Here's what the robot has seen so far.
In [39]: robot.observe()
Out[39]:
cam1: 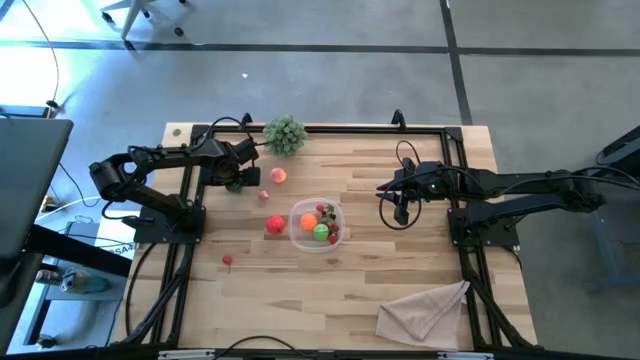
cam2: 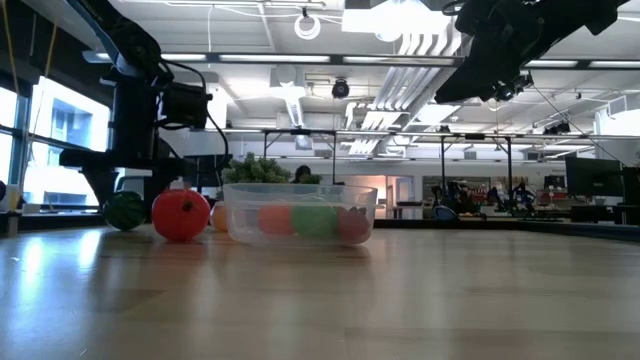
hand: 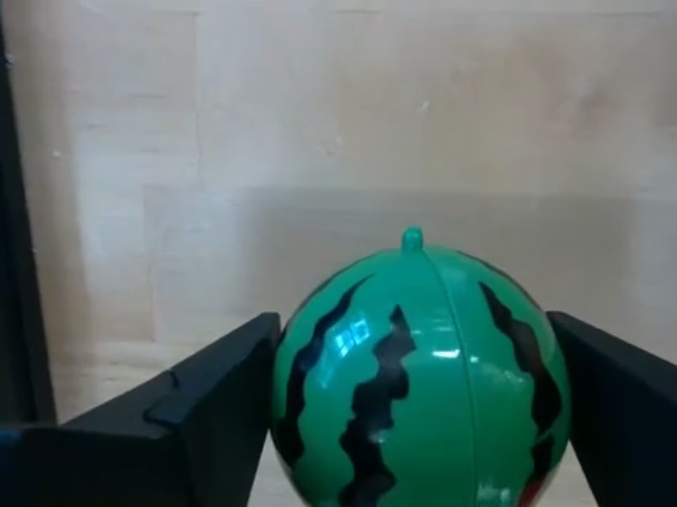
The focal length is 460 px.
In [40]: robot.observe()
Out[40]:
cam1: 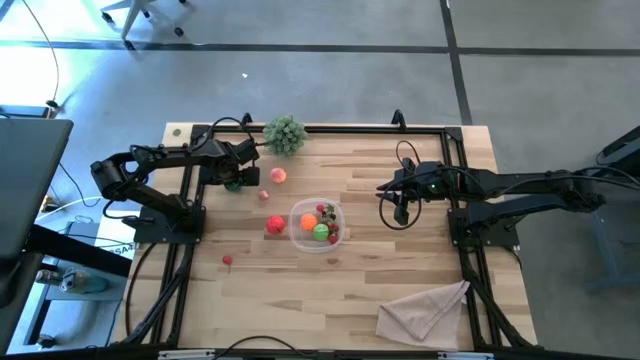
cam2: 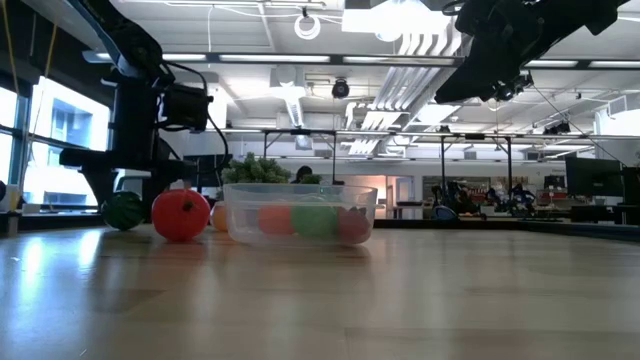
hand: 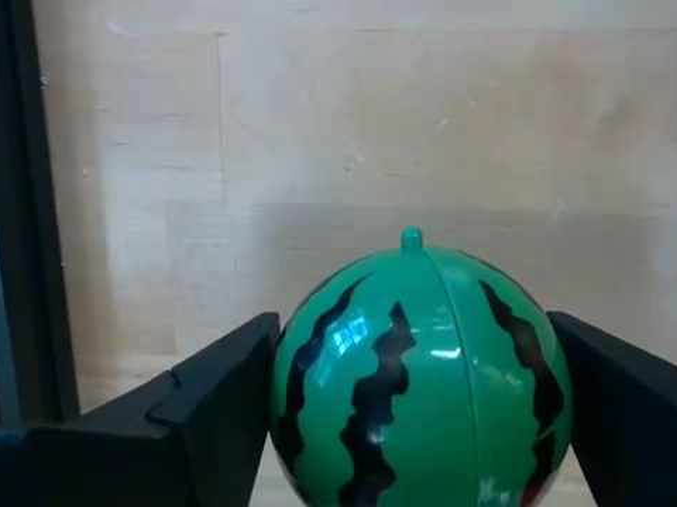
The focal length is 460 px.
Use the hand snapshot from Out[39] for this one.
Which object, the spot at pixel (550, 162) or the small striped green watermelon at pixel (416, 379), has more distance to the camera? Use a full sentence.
Of the spot at pixel (550, 162) and the small striped green watermelon at pixel (416, 379), the one with the larger depth is the spot at pixel (550, 162).
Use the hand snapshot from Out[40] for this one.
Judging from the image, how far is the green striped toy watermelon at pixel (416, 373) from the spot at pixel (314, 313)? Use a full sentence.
The green striped toy watermelon at pixel (416, 373) and the spot at pixel (314, 313) sit about 22 mm from each other.
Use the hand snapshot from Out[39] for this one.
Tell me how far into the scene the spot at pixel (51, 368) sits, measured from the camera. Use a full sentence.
The distance from the camera to the spot at pixel (51, 368) comes out to 147 mm.
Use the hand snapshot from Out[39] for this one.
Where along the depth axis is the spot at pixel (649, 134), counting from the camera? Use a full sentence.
Relative to the camera, the spot at pixel (649, 134) sits at a depth of 107 mm.
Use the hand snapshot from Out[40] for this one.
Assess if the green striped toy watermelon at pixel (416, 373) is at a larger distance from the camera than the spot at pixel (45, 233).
no
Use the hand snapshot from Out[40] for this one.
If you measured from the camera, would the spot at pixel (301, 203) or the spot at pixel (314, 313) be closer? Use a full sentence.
In the comparison between the spot at pixel (301, 203) and the spot at pixel (314, 313), the closer to the camera is the spot at pixel (314, 313).
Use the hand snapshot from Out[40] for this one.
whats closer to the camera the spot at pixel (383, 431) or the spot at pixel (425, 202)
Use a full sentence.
Of the spot at pixel (425, 202) and the spot at pixel (383, 431), the one nearer the lens is the spot at pixel (383, 431).
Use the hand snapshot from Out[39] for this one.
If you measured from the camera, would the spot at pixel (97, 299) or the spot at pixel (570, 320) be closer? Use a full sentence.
Between the spot at pixel (97, 299) and the spot at pixel (570, 320), the one closer to the camera is the spot at pixel (570, 320).
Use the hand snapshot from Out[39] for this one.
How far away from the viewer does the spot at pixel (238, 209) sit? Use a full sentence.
The camera is separated from the spot at pixel (238, 209) by 127 mm.
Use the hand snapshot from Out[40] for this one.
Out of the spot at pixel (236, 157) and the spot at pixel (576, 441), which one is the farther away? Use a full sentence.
Seen from the camera, of the spot at pixel (236, 157) and the spot at pixel (576, 441) the further one is the spot at pixel (236, 157).
